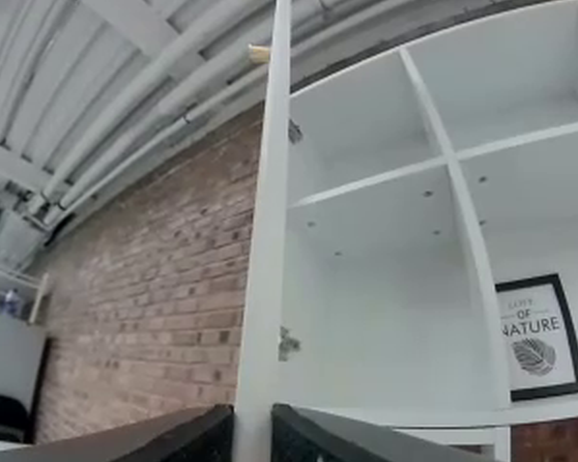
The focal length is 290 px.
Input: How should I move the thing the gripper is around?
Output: swing it gently on its hinges
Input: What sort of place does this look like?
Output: an indoor room with a brick wall
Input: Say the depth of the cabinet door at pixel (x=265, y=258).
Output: 5.0 inches
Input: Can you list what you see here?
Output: I see a white shelving unit, an open white cabinet door, a framed print, a brick wall, ceiling pipes and two dark gripper fingers.
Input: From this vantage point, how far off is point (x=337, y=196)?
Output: 18.1 inches
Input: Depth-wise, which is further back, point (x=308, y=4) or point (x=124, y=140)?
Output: point (x=124, y=140)
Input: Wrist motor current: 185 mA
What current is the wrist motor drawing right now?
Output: The wrist motor is drawing 185 mA.
